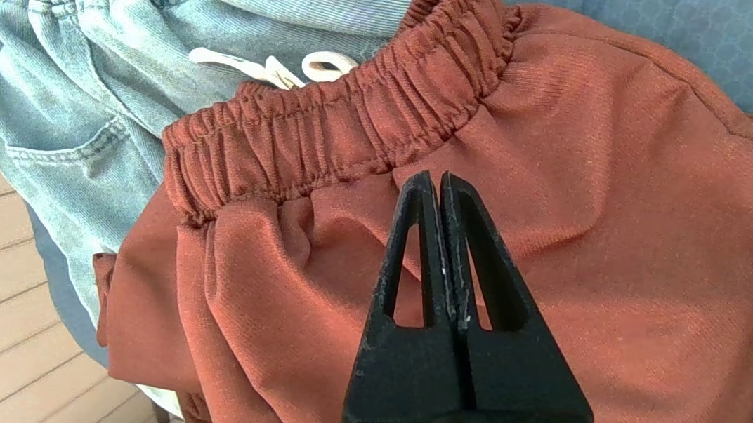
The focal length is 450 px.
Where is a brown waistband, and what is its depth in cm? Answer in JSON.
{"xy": [277, 144], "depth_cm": 15.2}
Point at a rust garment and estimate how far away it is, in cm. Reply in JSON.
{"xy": [665, 200], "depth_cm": 15.6}
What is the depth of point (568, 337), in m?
0.157
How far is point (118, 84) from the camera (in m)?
0.254
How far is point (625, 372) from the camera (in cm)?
16.1
